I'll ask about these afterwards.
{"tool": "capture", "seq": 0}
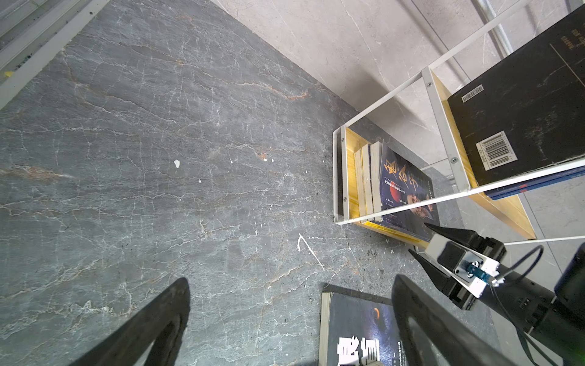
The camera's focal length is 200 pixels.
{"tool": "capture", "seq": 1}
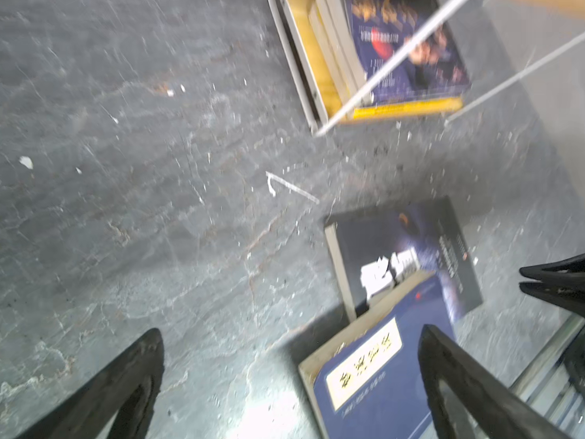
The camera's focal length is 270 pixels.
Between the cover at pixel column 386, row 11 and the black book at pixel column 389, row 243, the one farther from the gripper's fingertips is the cover.
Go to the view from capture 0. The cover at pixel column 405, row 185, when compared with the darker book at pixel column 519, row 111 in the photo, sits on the left.
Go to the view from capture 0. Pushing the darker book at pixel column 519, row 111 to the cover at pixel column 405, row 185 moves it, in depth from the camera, farther
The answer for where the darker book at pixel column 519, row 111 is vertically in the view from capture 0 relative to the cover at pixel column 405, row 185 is up.
